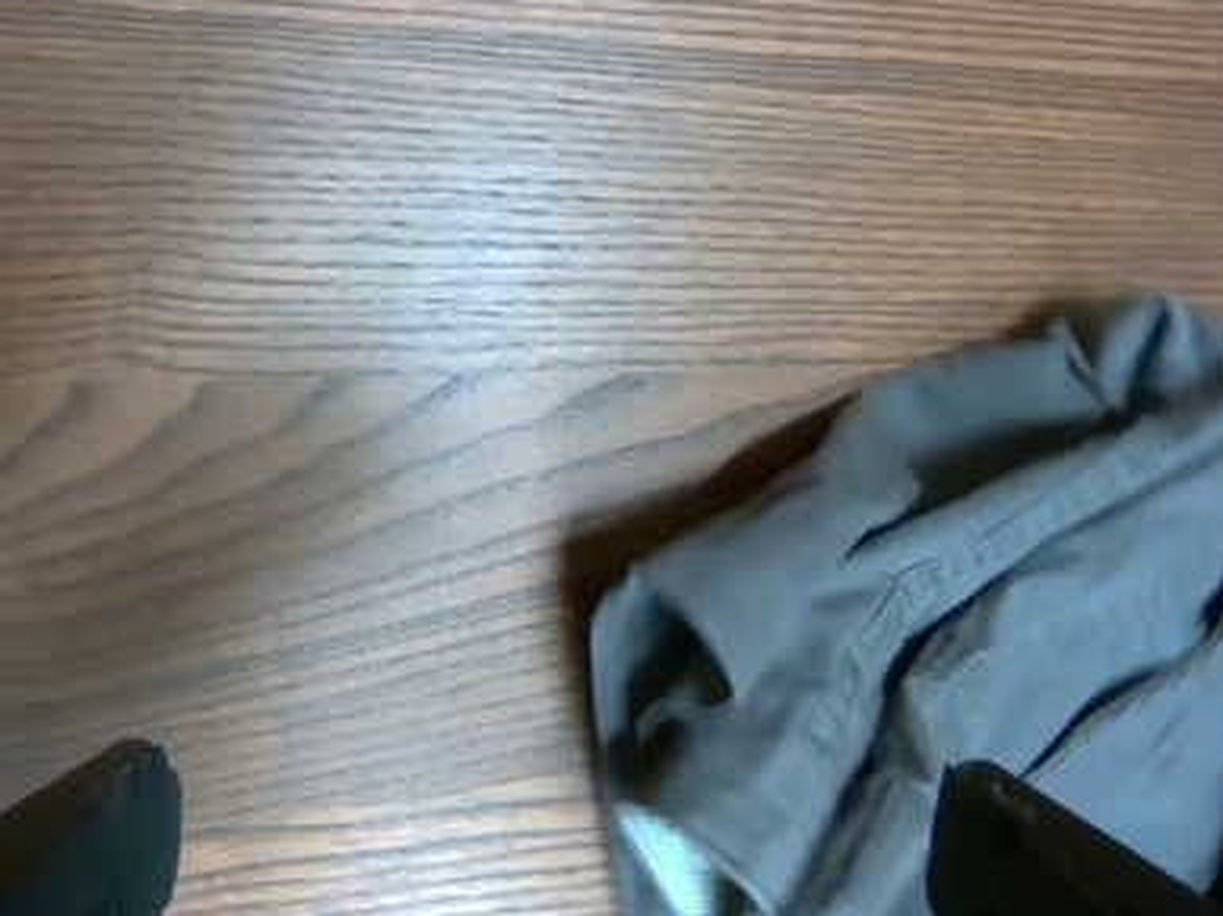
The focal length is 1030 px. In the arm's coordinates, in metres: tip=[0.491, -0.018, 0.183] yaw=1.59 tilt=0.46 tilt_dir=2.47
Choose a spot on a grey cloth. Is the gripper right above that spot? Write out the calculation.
Grey cloth: pixel (1024, 587)
Going straight down, the gripper lands at: (347, 486)
Gap right in the picture ≈ 0.199 m
Gap up in the picture ≈ -0.035 m
Picture right, in the arm's axes = (cos(yaw), sin(yaw)) = (cos(1.59), sin(1.59)) = (-0.019, 1.000)
Picture up, in the arm's axes = (-sin(yaw), cos(yaw)) = (-1.000, -0.019)
Move = gap right · picture right + gap up · picture up = 0.199 · (-0.019, 1.000) + (-0.035) · (-1.000, -0.019) = (0.031, 0.200) m
Goal = tip + move = (0.491, -0.018) + (0.031, 0.200) = (0.522, 0.182) m
Distance to move = √(0.031² + 0.200²) = 0.202 m
Lined up (within 0.02 m)? 0.202 ≥ 0.02, so no
